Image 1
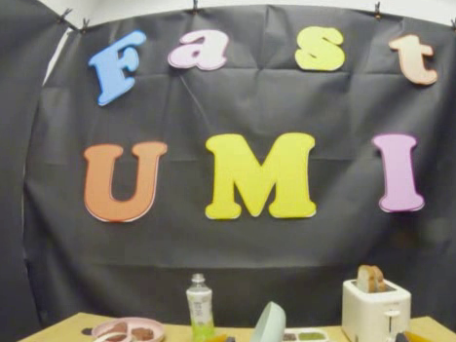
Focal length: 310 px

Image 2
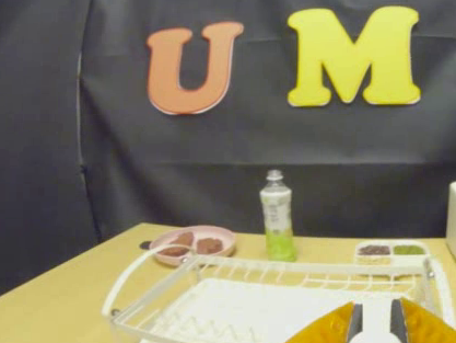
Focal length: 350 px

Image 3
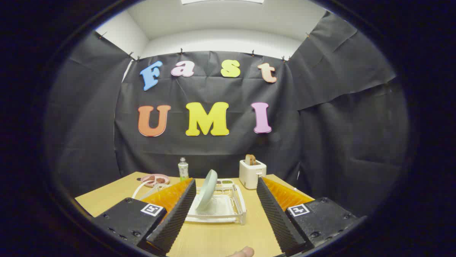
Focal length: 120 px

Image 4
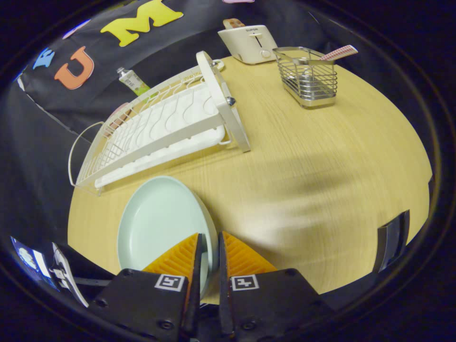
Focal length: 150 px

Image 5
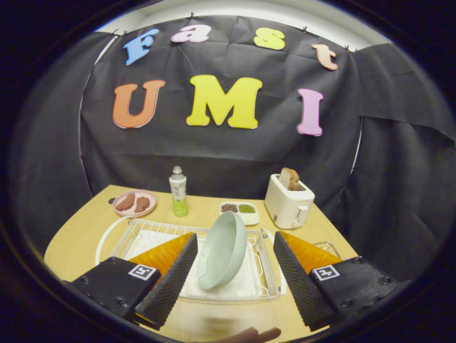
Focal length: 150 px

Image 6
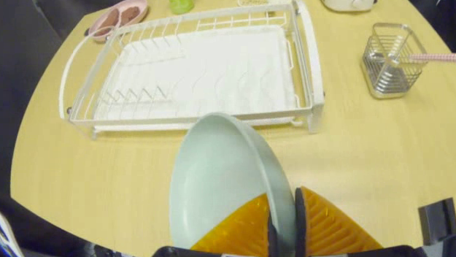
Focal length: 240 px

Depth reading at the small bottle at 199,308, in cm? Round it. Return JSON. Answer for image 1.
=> {"result_cm": 66}
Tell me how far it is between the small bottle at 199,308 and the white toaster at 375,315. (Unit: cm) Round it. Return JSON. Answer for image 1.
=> {"result_cm": 40}
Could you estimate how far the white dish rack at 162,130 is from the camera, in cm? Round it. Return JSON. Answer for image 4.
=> {"result_cm": 28}
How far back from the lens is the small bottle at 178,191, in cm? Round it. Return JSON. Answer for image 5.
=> {"result_cm": 52}
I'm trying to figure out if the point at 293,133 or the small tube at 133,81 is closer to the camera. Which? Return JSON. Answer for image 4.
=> {"result": "point at 293,133"}
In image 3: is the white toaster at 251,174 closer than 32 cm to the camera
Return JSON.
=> {"result": false}
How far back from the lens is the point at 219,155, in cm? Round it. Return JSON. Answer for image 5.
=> {"result_cm": 76}
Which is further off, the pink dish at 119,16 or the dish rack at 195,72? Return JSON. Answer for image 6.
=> {"result": "pink dish"}
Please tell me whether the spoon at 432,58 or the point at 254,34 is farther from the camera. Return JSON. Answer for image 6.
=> {"result": "point at 254,34"}
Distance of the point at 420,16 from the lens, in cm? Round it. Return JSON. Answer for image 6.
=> {"result_cm": 42}
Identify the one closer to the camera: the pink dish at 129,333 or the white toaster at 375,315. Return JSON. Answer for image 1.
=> {"result": "white toaster"}
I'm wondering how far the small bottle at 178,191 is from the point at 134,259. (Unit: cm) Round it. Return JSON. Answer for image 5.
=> {"result_cm": 46}
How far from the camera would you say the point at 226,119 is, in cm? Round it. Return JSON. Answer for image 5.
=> {"result_cm": 70}
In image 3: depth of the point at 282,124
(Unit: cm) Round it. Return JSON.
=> {"result_cm": 108}
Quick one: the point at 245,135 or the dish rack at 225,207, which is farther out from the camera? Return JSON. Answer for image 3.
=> {"result": "point at 245,135"}
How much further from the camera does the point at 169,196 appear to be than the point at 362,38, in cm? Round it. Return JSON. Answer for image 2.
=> {"result_cm": 28}
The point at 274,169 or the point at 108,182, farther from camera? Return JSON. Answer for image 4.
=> {"result": "point at 108,182"}
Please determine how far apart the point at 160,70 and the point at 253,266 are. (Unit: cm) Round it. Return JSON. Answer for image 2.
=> {"result_cm": 75}
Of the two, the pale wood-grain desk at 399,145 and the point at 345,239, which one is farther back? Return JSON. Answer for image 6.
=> {"result": "pale wood-grain desk at 399,145"}
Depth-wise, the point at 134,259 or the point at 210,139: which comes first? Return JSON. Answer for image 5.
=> {"result": "point at 134,259"}
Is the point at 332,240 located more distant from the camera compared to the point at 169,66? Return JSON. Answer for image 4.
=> {"result": false}
